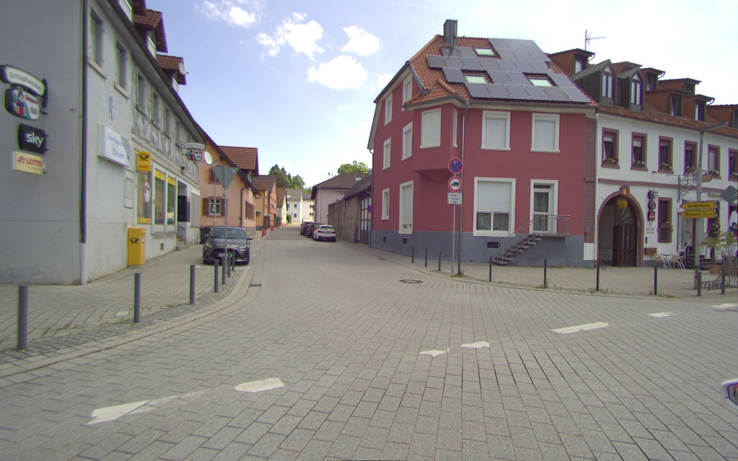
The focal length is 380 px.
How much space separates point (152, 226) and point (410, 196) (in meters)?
12.4

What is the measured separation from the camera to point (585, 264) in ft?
61.8

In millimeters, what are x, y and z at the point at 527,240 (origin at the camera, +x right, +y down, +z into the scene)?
(7361, 312, 17831)

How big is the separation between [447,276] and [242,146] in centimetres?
3233

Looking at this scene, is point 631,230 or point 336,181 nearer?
point 631,230

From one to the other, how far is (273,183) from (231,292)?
74.1 m

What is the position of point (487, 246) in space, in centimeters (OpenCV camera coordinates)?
(579, 64, 1884)

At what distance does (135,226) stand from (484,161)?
15238 millimetres

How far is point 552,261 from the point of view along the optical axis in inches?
713

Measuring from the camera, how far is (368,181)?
29.0 m

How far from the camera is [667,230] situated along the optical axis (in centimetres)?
2191

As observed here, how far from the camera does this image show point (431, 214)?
19470 millimetres

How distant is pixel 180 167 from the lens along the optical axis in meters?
21.2

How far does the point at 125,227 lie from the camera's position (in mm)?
12610

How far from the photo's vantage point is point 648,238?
69.9ft

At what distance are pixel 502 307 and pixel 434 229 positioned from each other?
38.2 feet

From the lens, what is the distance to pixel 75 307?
661 centimetres

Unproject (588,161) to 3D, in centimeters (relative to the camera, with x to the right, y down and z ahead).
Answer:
(1111, -356, 1942)

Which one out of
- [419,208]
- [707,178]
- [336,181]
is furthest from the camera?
[336,181]

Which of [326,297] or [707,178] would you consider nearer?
[326,297]

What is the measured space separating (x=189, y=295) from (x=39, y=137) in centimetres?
567

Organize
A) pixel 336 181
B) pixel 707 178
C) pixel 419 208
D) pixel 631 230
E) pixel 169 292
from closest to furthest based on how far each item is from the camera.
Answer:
pixel 169 292
pixel 419 208
pixel 631 230
pixel 707 178
pixel 336 181

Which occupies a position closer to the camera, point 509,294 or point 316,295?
point 316,295
